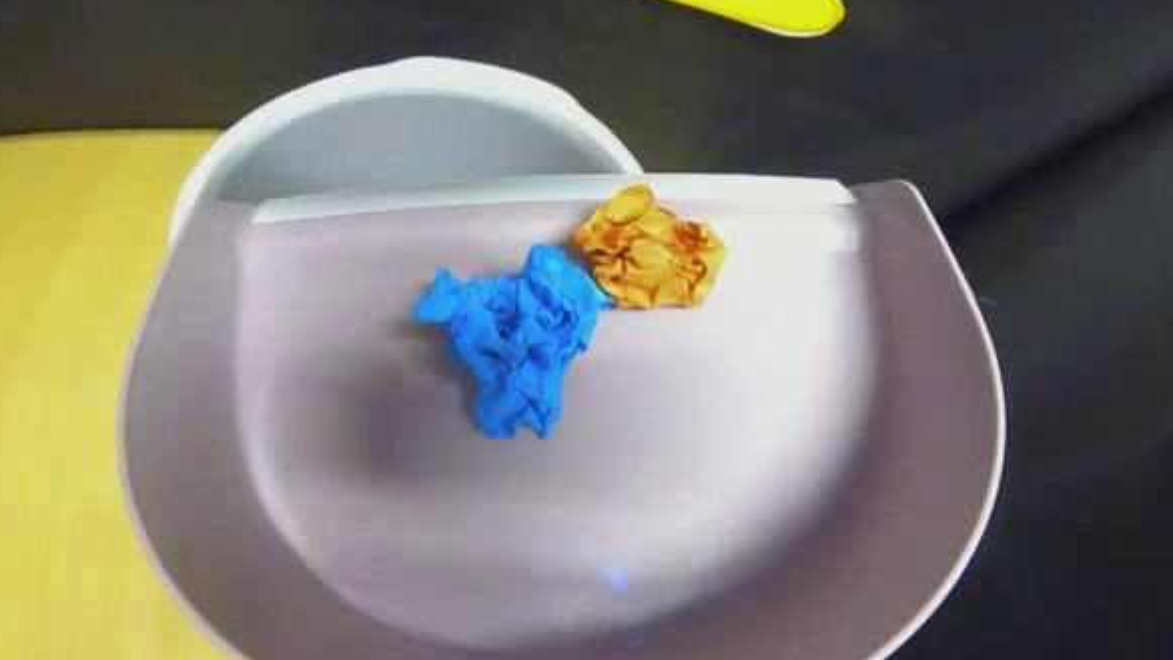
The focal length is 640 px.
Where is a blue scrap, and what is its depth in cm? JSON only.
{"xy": [524, 317], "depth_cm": 16.3}
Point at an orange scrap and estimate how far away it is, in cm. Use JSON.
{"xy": [656, 253], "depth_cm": 16.1}
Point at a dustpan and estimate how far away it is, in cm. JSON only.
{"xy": [568, 604], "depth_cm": 15.3}
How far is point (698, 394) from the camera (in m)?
0.17
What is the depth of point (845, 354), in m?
0.17
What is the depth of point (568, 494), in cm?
16.3
